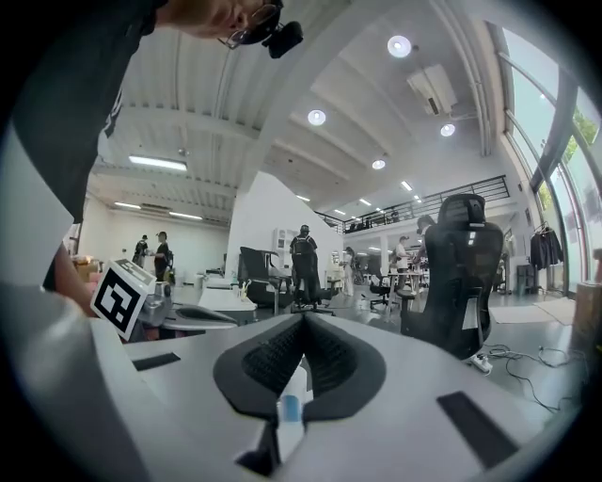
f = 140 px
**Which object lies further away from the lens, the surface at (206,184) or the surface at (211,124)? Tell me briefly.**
The surface at (206,184).

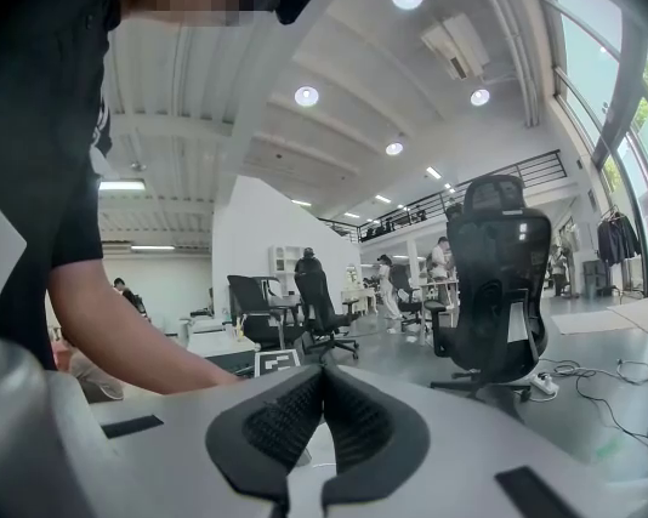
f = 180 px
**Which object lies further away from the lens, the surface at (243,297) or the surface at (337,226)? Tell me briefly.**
The surface at (337,226).

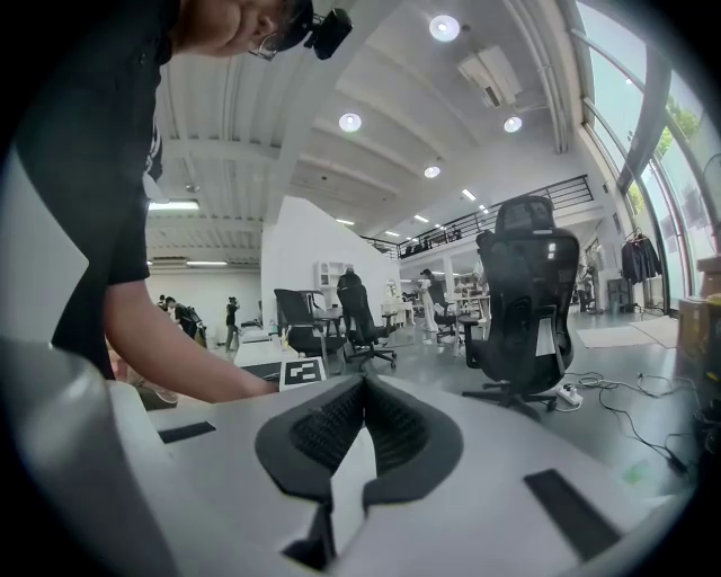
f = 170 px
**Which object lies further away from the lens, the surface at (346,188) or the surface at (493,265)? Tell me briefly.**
The surface at (346,188).

